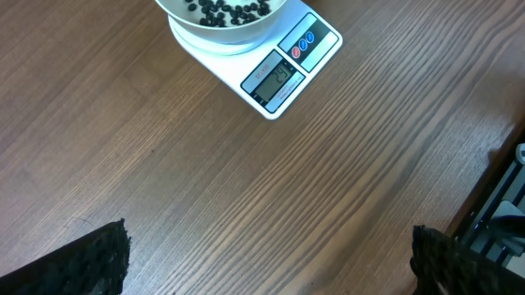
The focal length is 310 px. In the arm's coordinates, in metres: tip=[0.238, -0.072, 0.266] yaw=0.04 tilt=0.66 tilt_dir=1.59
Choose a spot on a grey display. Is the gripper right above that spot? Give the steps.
Grey display: at (271, 78)
Spot straight below the gripper: (271, 208)
Gap right in the picture ≈ -0.003 m
Gap up in the picture ≈ 0.159 m
Picture right, in the arm's axes = (cos(yaw), sin(yaw)) = (cos(0.04), sin(0.04)) = (0.999, 0.040)
Picture up, in the arm's axes = (-sin(yaw), cos(yaw)) = (-0.040, 0.999)
Move = gap right × picture right + gap up × picture up = -0.003 × (0.999, 0.040) + 0.159 × (-0.040, 0.999) = (-0.009, 0.159) m
Target = tip + move = (0.238, -0.072) + (-0.009, 0.159) = (0.229, 0.087) m
Distance to move = √((-0.009)² + 0.159²) = 0.159 m
Lined up (within 0.02 m)? 0.159 ≥ 0.02, so no
